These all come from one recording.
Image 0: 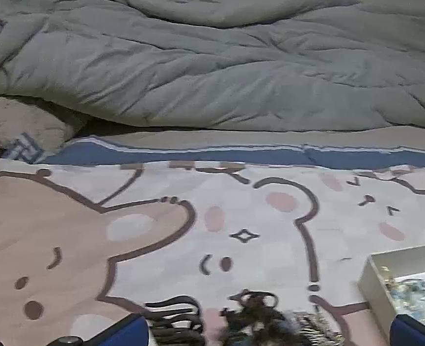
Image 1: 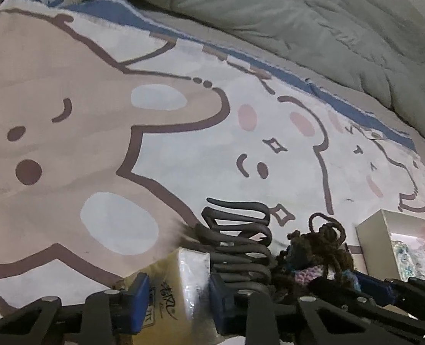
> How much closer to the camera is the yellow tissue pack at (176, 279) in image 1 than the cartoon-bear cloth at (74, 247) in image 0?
33.4 cm
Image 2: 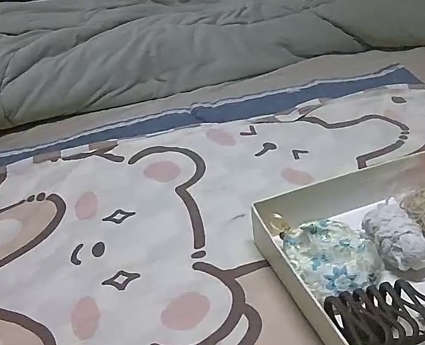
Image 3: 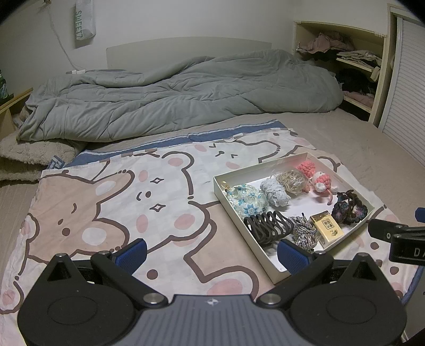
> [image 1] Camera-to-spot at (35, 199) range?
Around 19.9 cm
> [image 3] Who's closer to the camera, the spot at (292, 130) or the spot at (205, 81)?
The spot at (292, 130)
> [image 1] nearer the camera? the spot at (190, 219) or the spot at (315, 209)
The spot at (190, 219)
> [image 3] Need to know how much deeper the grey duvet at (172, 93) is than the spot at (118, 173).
Around 31.5 cm
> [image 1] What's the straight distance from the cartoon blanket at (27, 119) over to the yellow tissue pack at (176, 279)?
Around 22.9 cm
